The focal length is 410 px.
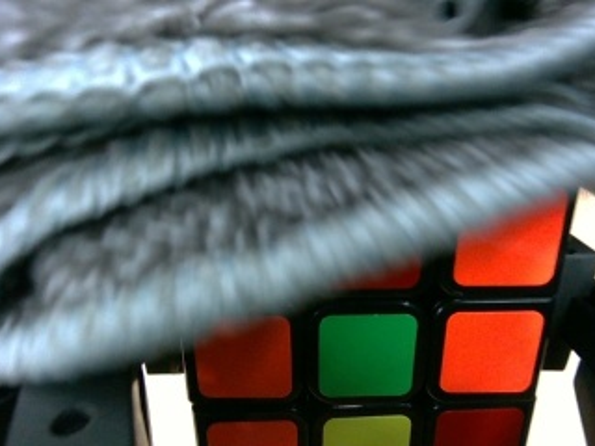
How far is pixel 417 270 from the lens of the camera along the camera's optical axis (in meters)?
0.068

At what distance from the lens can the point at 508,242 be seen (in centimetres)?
6.7

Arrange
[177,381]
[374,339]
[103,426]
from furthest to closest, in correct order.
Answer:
[177,381] → [374,339] → [103,426]

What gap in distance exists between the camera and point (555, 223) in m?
0.066

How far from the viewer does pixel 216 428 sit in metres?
0.080

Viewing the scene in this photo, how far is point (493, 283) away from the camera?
0.225 ft

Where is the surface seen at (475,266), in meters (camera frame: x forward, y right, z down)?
(0.068, 0.031, 0.008)

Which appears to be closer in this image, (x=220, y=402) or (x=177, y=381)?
(x=220, y=402)

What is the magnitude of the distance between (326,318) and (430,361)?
21 mm

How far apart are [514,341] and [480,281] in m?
0.014

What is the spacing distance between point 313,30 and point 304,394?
0.062 metres

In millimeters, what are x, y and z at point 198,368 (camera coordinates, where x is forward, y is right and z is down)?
(75, -18, 27)

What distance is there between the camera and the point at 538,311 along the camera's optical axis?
0.070 metres

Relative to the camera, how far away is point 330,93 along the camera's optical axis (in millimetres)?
54

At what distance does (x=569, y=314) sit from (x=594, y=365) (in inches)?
0.40

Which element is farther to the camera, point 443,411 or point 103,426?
point 443,411

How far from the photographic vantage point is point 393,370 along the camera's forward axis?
0.074m

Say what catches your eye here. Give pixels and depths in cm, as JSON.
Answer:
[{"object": "puzzle cube", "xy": [369, 359], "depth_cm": 7.3}]
